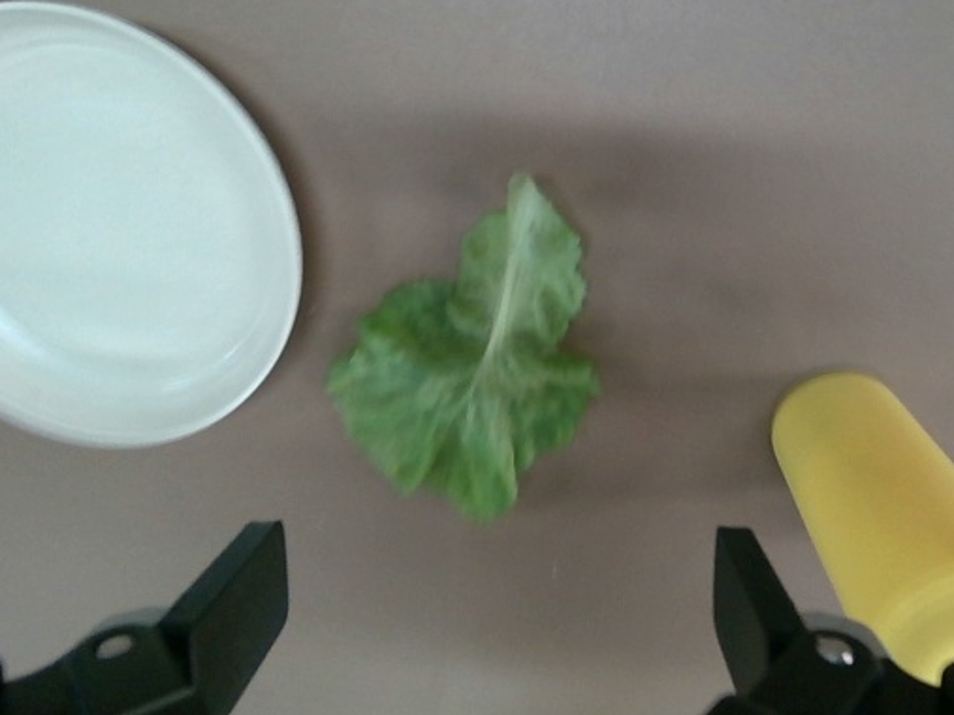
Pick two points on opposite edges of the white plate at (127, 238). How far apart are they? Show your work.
Real size ≈ 19.6 cm
Opposite edges: (125, 23), (125, 444)
Size in the image = 444 - 23 = 421 px
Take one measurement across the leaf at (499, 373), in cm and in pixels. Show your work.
Real size ≈ 10.6 cm
Opposite edges: (416, 282), (563, 443)
Size in the image = √((563 - 416)² + (443 - 282)²) = 218 px
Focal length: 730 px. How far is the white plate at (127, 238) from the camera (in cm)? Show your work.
Depth = focal length × real size / size in the image = 730 × 19.6 / 421 = 34.0 cm
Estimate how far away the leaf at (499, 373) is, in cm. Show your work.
Depth = focal length × real size / size in the image = 730 × 10.6 / 218 = 35.5 cm
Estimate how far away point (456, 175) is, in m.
0.33
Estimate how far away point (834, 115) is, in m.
0.31
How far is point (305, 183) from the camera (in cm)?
33.0
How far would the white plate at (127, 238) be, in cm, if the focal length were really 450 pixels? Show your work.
Depth = focal length × real size / size in the image = 450 × 19.6 / 421 = 21.0 cm
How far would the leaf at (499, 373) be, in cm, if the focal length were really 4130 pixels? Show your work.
Depth = focal length × real size / size in the image = 4130 × 10.6 / 218 = 200.8 cm
